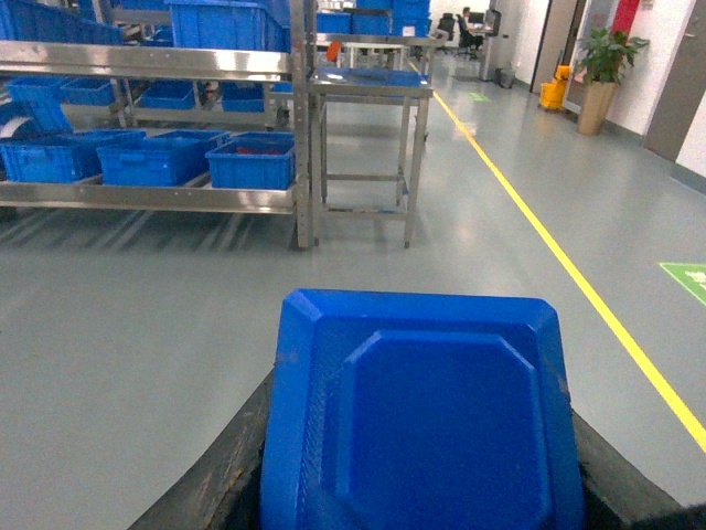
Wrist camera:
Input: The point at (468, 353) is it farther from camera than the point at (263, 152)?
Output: Nope.
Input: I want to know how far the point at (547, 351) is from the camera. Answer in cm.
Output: Approx. 6.9 cm.
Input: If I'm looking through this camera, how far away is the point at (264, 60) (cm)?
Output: Approx. 166.0 cm.
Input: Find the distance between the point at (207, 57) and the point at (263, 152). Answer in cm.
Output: Approx. 70.3 cm.
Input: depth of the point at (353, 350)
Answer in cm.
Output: Approx. 6.6 cm.
